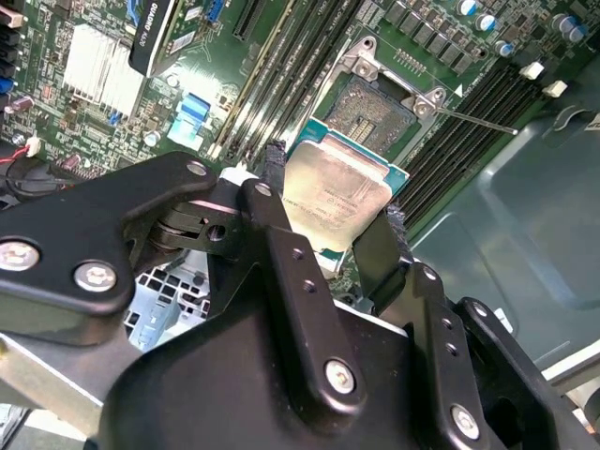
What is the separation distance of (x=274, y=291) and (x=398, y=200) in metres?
0.22

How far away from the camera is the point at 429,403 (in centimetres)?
7.0

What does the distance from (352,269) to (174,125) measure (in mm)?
184

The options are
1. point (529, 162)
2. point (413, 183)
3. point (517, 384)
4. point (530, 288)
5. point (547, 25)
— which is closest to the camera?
point (517, 384)

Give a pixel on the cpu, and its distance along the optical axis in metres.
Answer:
(340,187), 0.143 metres

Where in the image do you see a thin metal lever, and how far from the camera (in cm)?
[481, 121], 24.3 cm

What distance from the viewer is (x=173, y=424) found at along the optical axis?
5.1 cm

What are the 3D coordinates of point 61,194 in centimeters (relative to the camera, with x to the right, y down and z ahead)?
(-4.8, -0.6, 7.5)

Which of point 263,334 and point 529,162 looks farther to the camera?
point 529,162

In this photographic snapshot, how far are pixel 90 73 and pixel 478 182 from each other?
0.27m

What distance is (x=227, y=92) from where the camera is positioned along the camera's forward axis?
24.1cm

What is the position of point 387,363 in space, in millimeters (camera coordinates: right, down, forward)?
(20, 31, 82)

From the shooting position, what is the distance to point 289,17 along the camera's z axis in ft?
0.70

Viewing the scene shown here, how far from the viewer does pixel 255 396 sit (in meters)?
0.06

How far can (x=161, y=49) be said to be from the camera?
16.3 cm

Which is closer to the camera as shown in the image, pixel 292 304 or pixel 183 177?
pixel 292 304

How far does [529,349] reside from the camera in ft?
0.57

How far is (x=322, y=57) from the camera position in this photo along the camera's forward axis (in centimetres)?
22.5

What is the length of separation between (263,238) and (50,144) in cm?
25.5
